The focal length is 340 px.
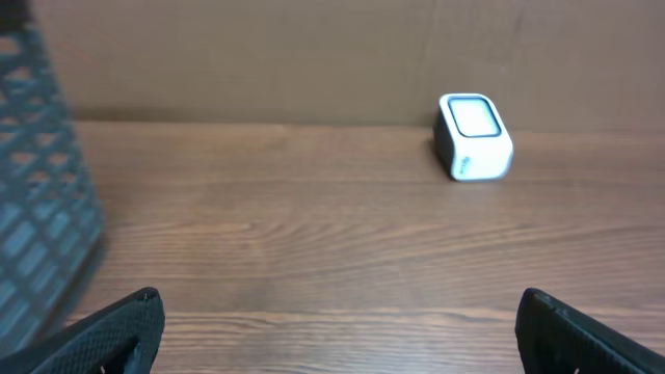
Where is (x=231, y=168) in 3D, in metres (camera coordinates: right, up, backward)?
(-0.156, 0.030, -0.512)

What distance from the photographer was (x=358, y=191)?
1.598 feet

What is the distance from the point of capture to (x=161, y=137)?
0.56 m

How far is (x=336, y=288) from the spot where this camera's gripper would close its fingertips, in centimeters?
27.9

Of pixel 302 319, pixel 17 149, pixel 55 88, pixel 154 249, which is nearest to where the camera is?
pixel 17 149

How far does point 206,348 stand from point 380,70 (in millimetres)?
479

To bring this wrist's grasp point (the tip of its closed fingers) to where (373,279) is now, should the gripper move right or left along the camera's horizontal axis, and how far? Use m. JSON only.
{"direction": "right", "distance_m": 0.044}

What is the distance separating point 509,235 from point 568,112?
14.10 inches

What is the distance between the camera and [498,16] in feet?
1.71

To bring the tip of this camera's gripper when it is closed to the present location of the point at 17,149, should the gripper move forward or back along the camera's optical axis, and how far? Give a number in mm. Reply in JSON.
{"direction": "forward", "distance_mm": 141}

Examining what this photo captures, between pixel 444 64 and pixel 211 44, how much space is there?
0.38 meters

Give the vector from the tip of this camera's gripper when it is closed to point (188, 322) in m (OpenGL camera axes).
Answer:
(-0.140, -0.096, -0.229)

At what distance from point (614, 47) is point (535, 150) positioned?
20.3 centimetres

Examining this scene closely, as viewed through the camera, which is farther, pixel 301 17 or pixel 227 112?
pixel 227 112

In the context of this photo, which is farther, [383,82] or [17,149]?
[383,82]

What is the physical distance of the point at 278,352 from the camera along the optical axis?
0.31 metres

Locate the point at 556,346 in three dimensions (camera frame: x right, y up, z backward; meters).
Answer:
(0.049, -0.035, -0.074)

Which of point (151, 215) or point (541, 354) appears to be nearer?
point (541, 354)

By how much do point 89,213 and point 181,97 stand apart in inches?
12.54

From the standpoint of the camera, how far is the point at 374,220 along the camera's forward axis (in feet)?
1.46

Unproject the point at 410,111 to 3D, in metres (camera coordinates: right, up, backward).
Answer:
(0.141, 0.142, -0.624)

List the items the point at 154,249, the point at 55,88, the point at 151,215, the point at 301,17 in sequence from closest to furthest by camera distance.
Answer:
the point at 55,88, the point at 154,249, the point at 151,215, the point at 301,17

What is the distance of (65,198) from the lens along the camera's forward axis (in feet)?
0.97

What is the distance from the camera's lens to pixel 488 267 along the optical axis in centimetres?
39.5

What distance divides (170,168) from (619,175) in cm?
72.1

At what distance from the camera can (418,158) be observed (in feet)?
1.83

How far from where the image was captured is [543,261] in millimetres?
407
